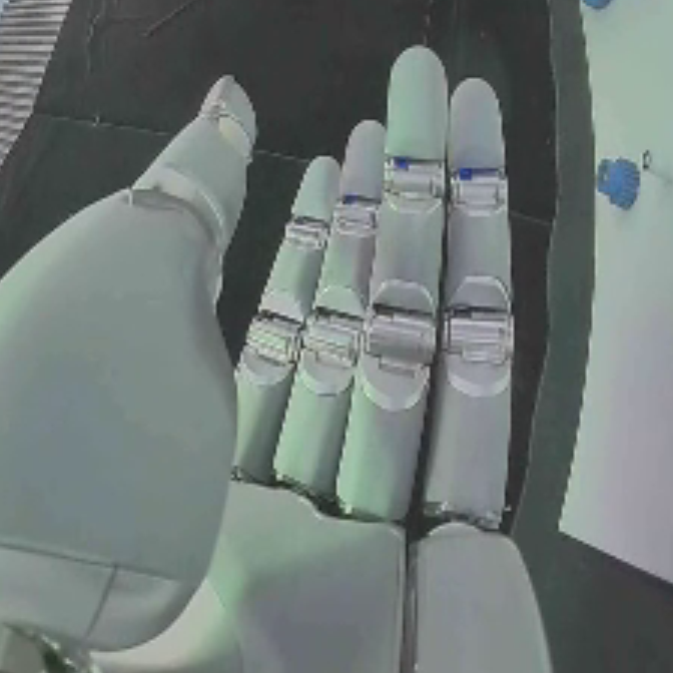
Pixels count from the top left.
Q: Please tell me the depth of the spot at pixel <61, 25> as seen from the camera.
A: 84.0 cm
Q: If you measured straight from the spot at pixel <238, 40> to the spot at pixel <109, 43> with a ruler, what would you get?
A: 37.5 cm
Q: Measure the straight-line distance from the spot at pixel <298, 97> to the spot at pixel <61, 103>.
A: 65.1 cm
Q: Check: the spot at pixel <238, 40> nearer than 100 cm to camera? Reply YES or NO.
A: YES
Q: distance from camera to the spot at pixel <298, 97>?
A: 78.0 cm
Q: Distance of the spot at pixel <109, 43> from the lens?
A: 81.6 cm
Q: Distance of the spot at pixel <503, 4> relative to the spot at pixel <316, 94>?
A: 46.6 cm
